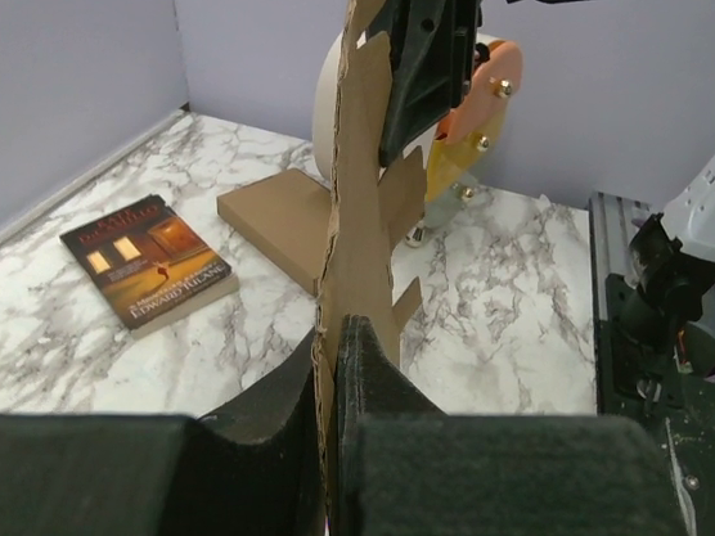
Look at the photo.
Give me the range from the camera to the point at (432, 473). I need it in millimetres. 31 mm
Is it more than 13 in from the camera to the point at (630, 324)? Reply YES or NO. YES
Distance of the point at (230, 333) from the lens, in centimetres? 54.5 cm
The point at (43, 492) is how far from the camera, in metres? 0.031 m
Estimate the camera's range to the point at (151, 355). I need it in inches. 20.2 in
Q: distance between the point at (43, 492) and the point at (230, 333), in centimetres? 53.0 cm
